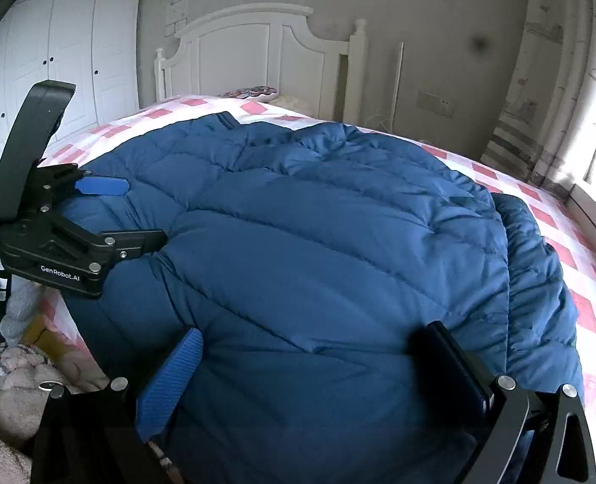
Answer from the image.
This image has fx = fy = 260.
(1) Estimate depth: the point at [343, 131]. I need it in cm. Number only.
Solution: 25.6
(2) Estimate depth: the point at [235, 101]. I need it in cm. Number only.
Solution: 64.5
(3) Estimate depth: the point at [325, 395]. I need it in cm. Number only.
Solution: 9.0
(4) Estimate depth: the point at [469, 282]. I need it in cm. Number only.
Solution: 12.1
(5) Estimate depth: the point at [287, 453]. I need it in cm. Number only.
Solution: 7.3
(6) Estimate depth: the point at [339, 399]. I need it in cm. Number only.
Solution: 8.8
